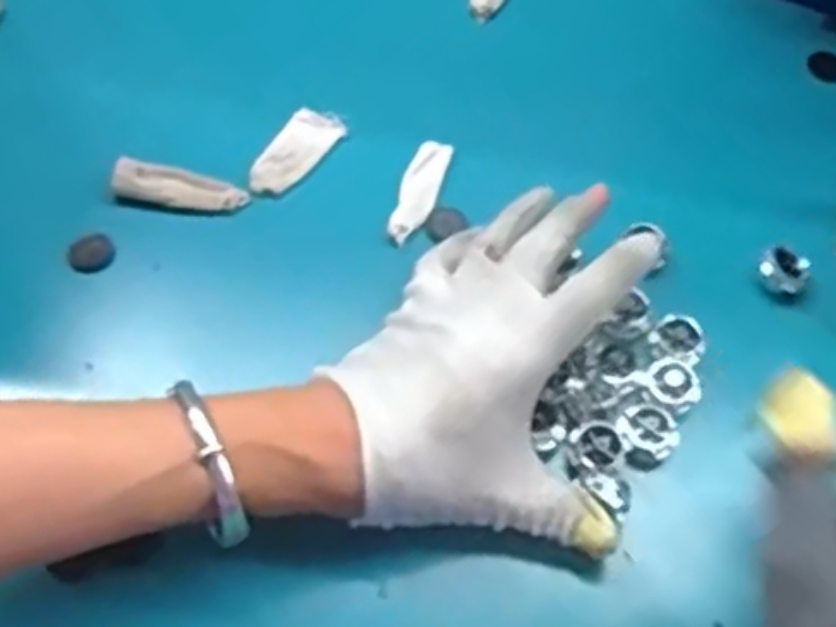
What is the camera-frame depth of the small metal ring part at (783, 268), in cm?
54.5
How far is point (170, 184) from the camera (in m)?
0.533
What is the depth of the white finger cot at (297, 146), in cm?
56.6
